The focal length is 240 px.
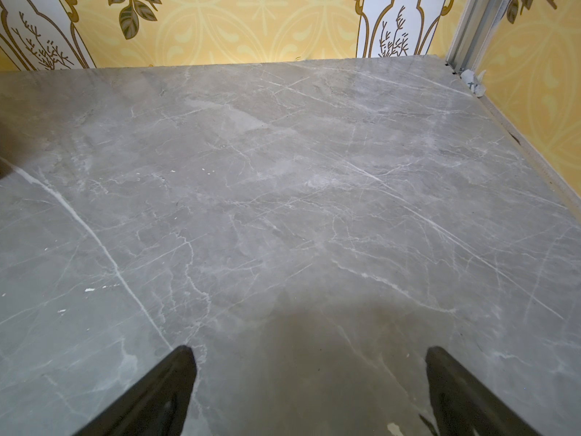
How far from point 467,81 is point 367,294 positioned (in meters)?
0.420

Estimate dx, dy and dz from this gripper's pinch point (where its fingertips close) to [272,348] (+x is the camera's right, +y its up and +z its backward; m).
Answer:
(-0.017, -0.022, -0.053)

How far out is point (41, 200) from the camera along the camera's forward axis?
23.0 centimetres

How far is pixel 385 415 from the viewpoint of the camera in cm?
12.5

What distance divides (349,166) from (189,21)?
349mm

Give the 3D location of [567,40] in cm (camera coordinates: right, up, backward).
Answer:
(31.4, 18.8, -25.9)

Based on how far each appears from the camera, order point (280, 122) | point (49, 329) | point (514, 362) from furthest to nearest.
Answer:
point (280, 122), point (49, 329), point (514, 362)

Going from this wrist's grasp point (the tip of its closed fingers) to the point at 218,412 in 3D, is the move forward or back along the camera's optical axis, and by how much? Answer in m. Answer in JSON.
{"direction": "forward", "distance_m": 0.037}

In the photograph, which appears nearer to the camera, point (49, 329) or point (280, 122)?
point (49, 329)

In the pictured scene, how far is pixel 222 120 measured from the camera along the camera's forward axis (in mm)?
294

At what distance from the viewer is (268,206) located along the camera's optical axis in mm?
213

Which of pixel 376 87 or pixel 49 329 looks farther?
pixel 376 87

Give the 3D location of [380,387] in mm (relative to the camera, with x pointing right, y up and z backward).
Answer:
(50, -87, -133)

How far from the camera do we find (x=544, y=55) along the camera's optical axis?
28.4cm

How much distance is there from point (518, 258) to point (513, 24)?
0.349 m

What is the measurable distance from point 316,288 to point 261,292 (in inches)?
1.49

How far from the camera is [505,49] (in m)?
0.338

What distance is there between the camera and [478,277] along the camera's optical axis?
165 mm

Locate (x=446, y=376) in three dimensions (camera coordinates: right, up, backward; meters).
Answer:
(0.051, -0.048, -0.077)

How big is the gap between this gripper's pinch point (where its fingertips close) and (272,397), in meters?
0.058

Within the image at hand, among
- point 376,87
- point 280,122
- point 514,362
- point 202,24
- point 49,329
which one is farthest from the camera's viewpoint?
point 202,24

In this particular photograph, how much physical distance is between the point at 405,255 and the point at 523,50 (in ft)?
1.158

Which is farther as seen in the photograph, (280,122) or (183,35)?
(183,35)

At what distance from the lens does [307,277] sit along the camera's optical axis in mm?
173

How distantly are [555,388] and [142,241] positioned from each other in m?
0.281

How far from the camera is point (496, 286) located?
16.1cm

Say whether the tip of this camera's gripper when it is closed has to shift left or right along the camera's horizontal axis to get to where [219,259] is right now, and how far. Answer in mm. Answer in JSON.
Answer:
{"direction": "left", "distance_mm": 58}
